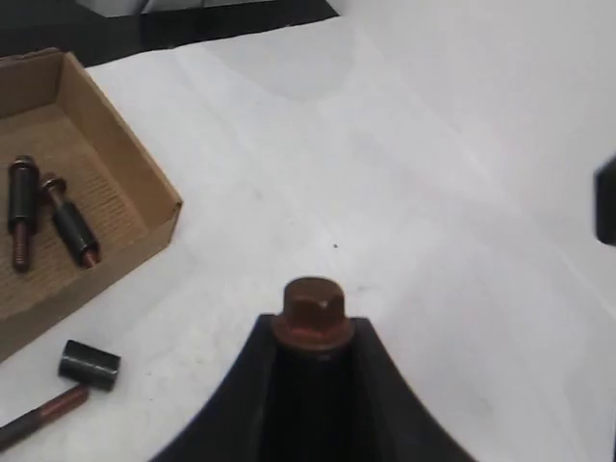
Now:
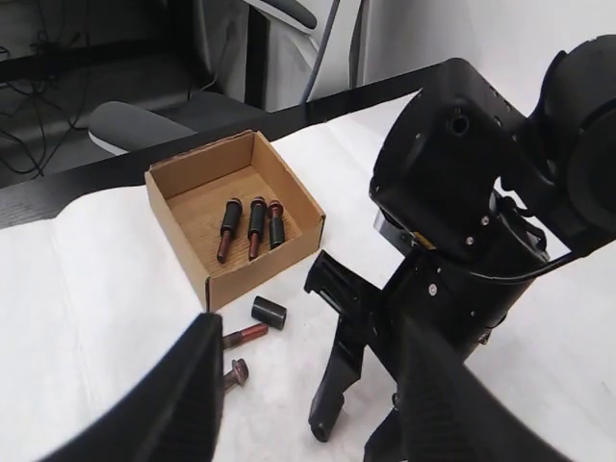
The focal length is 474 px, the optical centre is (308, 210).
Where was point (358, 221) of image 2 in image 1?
[222, 203]
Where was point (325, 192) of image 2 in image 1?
[175, 157]
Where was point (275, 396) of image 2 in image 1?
out of view
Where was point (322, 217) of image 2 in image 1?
[178, 204]
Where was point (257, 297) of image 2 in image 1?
[69, 342]
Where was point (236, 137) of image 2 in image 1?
[29, 57]
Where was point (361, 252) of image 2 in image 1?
[228, 250]
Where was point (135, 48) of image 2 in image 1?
out of view
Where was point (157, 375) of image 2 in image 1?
on the gripper
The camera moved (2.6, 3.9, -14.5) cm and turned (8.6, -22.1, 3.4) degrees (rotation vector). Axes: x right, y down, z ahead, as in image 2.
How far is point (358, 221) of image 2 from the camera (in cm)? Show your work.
Same point in image 1: (222, 203)
Lens distortion: small
Without the rotation = (222, 203) rotated by (-8.6, 22.1, -3.4) degrees = (409, 275)
Parallax in y = 275 - 221 = 54 px
Pixels from centre = 275 - 210 = 65 px
Depth = (focal length · move down - pixels from centre · move ahead) / parallax = (474 · 3.9 - 65 · (-14.5)) / 54 = (1848.6 - (-942.5)) / 54 = 2791.1 / 54 = 51.7 cm
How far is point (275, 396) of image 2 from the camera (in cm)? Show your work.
Same point in image 1: out of view, so can't triangulate
Estimated depth ≈ 37.2 cm
